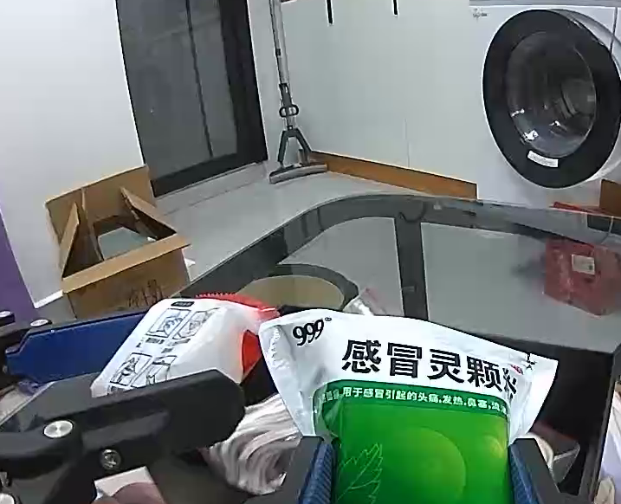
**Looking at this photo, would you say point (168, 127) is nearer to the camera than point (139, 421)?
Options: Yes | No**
No

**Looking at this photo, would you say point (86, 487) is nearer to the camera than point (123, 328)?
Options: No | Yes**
Yes

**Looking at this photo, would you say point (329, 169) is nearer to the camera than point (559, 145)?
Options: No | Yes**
No

